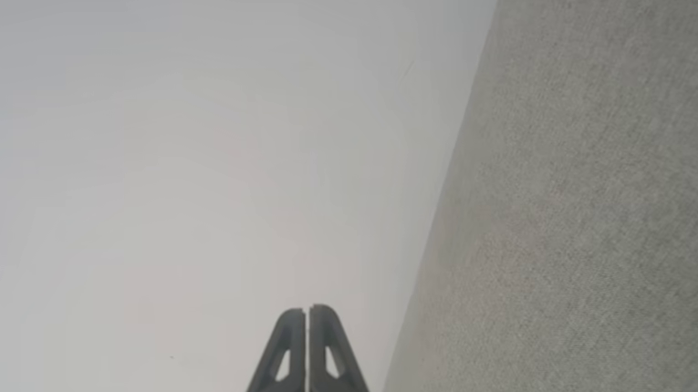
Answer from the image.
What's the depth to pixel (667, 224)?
17.8 centimeters

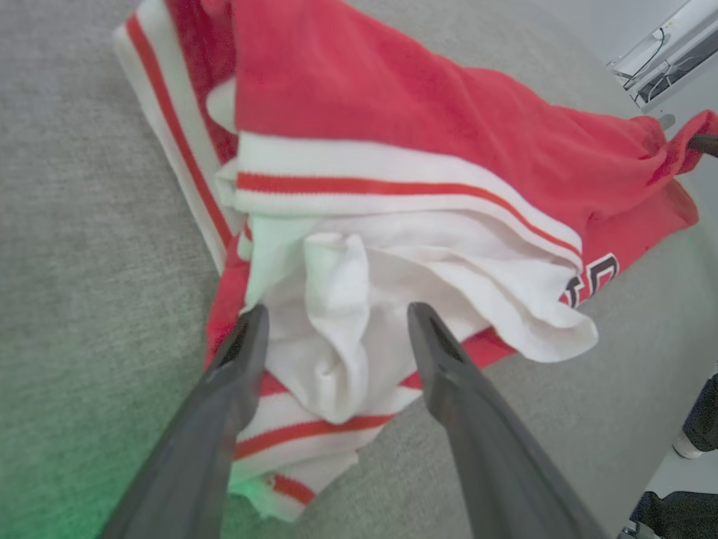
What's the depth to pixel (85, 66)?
13.6 centimeters

